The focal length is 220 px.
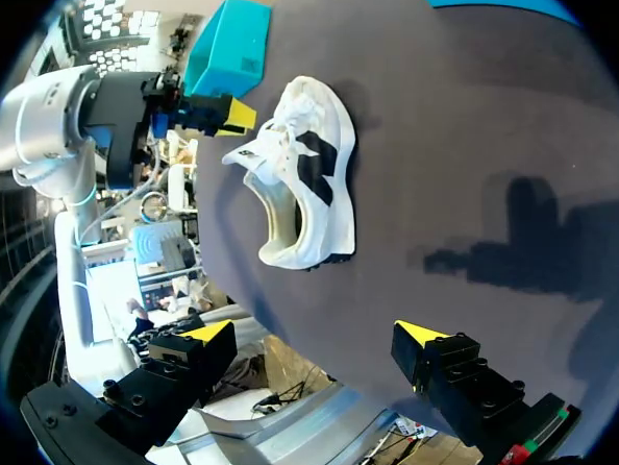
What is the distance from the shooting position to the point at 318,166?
0.846 feet

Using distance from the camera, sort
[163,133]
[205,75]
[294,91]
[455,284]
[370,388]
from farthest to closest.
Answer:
1. [205,75]
2. [370,388]
3. [294,91]
4. [455,284]
5. [163,133]

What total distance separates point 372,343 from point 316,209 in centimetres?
22.3

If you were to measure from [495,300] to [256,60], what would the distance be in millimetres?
638

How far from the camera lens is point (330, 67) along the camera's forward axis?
0.286 metres

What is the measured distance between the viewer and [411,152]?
0.744ft

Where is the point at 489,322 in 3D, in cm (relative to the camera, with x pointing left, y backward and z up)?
(-20.4, -17.0, -9.9)

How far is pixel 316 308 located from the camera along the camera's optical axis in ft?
1.266

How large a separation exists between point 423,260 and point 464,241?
5.6cm

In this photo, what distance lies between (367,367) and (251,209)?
0.423 metres

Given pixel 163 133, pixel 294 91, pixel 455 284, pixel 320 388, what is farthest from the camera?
pixel 320 388

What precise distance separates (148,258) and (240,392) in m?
2.425

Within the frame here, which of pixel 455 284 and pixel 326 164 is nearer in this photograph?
pixel 455 284

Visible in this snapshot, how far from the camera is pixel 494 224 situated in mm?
166

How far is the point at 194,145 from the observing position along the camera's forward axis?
2221 mm

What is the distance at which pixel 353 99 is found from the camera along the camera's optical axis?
0.270m

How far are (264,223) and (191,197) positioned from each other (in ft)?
9.007

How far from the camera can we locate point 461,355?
5.9 centimetres

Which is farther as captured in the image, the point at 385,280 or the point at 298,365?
the point at 298,365

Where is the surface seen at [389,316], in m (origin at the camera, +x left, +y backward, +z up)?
(-0.111, -0.274, -0.116)

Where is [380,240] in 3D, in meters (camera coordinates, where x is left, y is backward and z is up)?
(-0.093, -0.275, -0.010)

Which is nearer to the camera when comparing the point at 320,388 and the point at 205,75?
the point at 205,75

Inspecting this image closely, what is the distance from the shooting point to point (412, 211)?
0.238 metres
